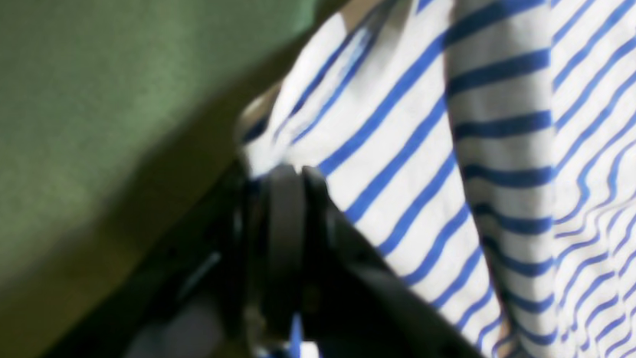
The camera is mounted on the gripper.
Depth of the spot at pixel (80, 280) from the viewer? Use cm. The camera is 11.1 cm from the spot at pixel (80, 280).
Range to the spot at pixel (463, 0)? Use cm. About 15.8 cm from the camera.
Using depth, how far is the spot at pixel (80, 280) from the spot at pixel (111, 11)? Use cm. My estimate is 7.9 cm.
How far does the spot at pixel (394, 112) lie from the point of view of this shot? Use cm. Maybe 15.2 cm.
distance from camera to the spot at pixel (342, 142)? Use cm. It's about 14.1 cm away.
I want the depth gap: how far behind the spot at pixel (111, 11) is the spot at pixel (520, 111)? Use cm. 4.4 cm more distance.
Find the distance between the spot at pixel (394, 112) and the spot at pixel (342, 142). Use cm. About 2.4 cm apart.
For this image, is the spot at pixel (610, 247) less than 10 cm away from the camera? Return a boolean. False
